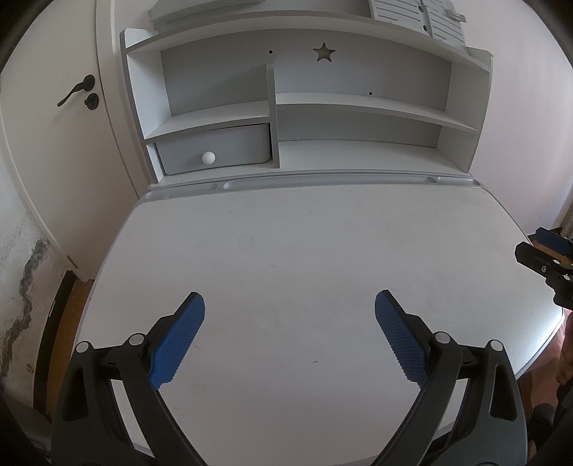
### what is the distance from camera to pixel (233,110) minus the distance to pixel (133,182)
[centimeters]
Estimated -18.1 cm.

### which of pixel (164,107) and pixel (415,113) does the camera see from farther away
It's pixel (164,107).

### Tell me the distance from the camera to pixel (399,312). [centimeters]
Pixel (399,312) sits about 8.3 cm away.

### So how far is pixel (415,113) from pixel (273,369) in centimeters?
Around 47.2 cm.

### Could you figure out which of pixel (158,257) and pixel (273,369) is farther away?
Probably pixel (158,257).

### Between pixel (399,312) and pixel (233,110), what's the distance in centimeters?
Just about 43.5 cm.

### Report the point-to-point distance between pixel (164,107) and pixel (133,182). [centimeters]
Straight line: 29.9 cm.

